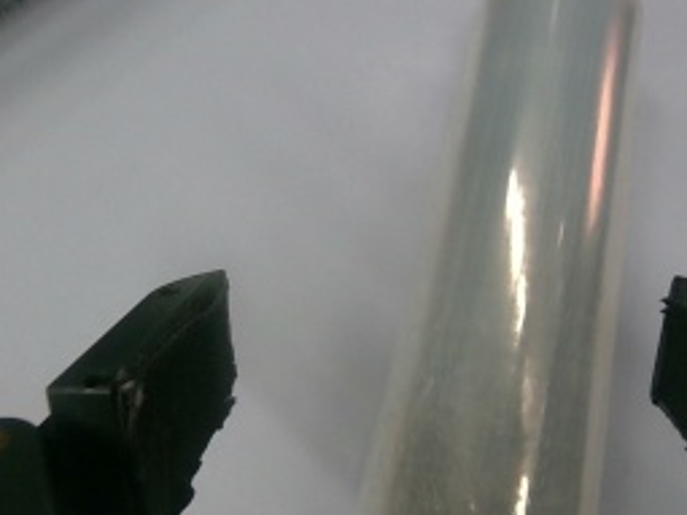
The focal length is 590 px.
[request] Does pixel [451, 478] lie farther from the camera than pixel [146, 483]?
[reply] yep
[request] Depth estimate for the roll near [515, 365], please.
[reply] about 134 mm
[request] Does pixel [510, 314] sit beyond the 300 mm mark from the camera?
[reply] nope
